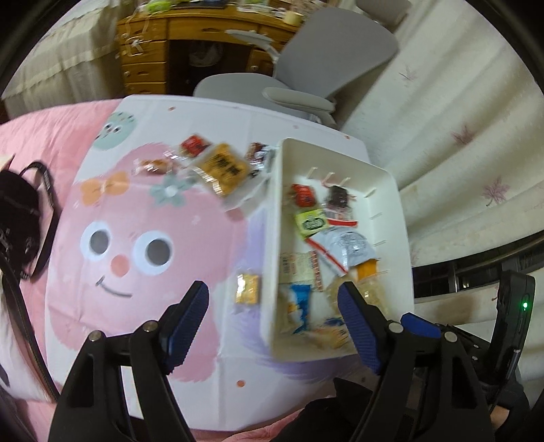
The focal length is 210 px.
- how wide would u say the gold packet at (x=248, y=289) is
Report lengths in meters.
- 0.032 meters
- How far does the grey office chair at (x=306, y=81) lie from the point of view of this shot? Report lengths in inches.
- 26.0 inches
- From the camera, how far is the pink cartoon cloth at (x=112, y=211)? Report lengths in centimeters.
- 28.0 centimeters
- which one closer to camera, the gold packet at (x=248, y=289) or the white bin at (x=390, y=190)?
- the gold packet
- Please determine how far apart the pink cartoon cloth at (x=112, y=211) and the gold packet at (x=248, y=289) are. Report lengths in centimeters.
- 26.3 centimeters
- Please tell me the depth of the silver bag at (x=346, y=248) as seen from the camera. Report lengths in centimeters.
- 31.1 centimeters
